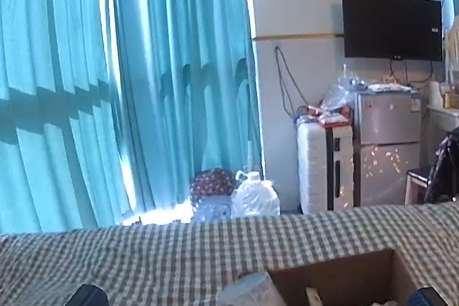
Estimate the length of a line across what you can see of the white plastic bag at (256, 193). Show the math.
Actual size ≈ 22.3 cm
Edges: (232, 195), (276, 193)
Apparent size = √((276 - 232)² + (195 - 193)²) = 44 px
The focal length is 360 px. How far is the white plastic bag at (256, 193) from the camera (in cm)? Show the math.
Distance from the camera = focal length · actual size / apparent size = 360 · 22.3 / 44 = 182.5 cm
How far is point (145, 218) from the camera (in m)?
2.389
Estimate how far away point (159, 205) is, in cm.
251.4
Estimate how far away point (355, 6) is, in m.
1.996
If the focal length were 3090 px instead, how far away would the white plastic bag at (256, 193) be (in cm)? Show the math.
Distance from the camera = focal length · actual size / apparent size = 3090 · 22.3 / 44 = 1566.1 cm
